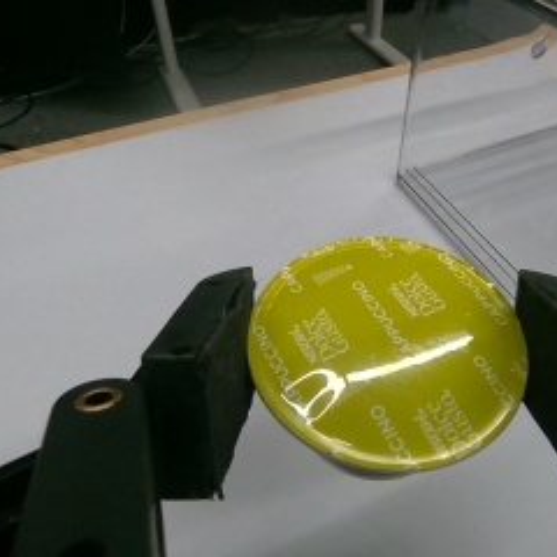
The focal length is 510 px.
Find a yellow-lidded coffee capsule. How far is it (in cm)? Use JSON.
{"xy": [386, 342], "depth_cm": 9.6}
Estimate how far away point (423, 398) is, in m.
0.089
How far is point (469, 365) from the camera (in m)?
0.094
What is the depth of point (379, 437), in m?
0.085
